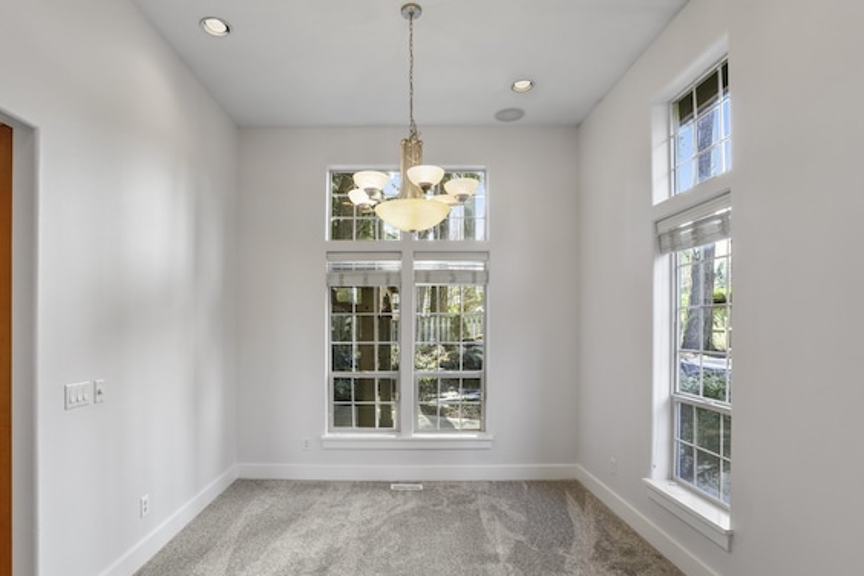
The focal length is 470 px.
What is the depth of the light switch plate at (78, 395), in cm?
220.9
